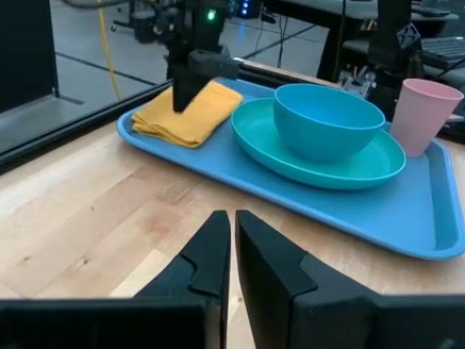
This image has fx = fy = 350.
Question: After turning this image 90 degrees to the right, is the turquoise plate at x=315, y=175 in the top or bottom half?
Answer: bottom

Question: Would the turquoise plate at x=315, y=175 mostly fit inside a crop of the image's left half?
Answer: no

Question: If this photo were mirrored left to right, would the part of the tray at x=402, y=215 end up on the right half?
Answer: no

